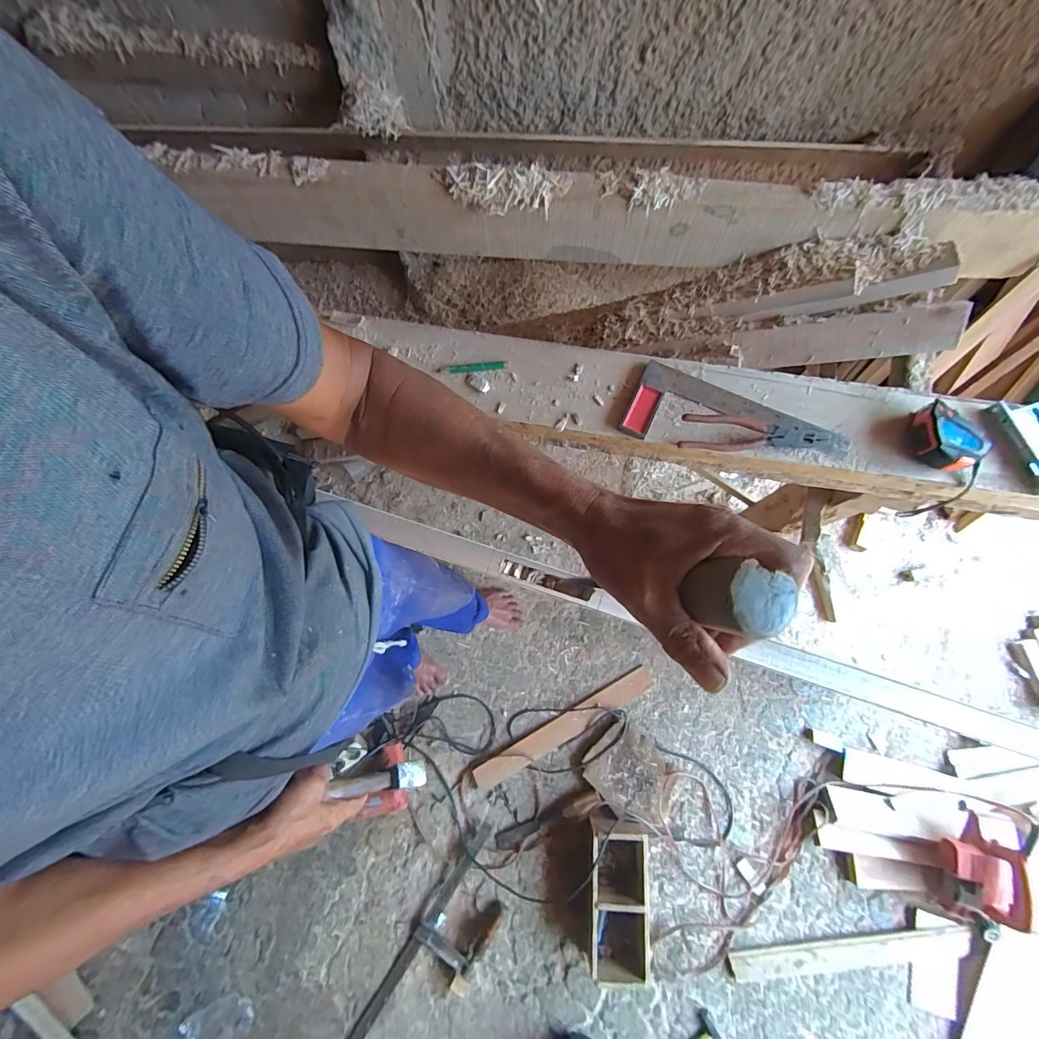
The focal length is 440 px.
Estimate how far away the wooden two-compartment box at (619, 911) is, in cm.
102.9
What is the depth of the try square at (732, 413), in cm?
62.5
